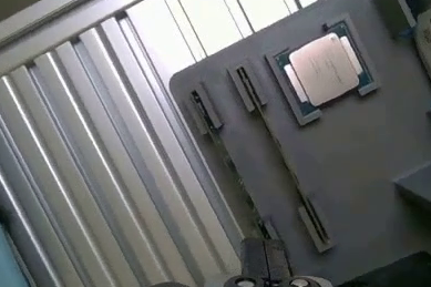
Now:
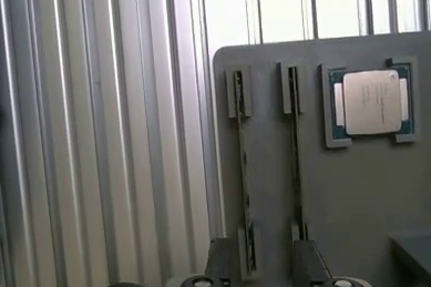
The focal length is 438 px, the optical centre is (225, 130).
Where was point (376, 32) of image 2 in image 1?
[304, 5]
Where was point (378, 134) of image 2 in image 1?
[342, 95]
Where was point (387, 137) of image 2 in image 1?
[352, 95]
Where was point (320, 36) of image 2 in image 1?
[256, 28]
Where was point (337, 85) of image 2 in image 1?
[287, 67]
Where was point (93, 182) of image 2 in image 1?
[110, 240]
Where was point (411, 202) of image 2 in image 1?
[398, 143]
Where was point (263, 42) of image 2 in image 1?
[207, 55]
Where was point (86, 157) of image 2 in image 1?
[95, 221]
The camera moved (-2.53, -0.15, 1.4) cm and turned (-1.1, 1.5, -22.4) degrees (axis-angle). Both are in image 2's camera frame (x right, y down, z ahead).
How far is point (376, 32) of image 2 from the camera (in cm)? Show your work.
Same point in image 1: (304, 5)
Lens distortion: small
Corrected for the turn = (304, 5) rotated by (1.1, -1.5, 22.4) degrees = (336, 34)
Disparity in x = 336 − 376 = -40 px
Pixels from centre = 336 − 225 = 111 px
Depth = (focal length × move right − pixels from centre × move ahead) / disparity = (438 × (-2.53) − 111 × 1.4) / (-40) = (-1108.14 − 155.4) / (-40) = -1263.54 / (-40) = 31.6 cm
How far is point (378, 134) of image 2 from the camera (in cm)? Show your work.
Same point in image 1: (342, 95)
Lens distortion: small
Corrected for the turn = (342, 95) rotated by (1.1, -1.5, 22.4) degrees = (336, 132)
Disparity in x = 336 − 378 = -42 px
Pixels from centre = 336 − 225 = 111 px
Depth = (focal length × move right − pixels from centre × move ahead) / disparity = (438 × (-2.53) − 111 × 1.4) / (-42) = (-1108.14 − 155.4) / (-42) = -1263.54 / (-42) = 30.1 cm
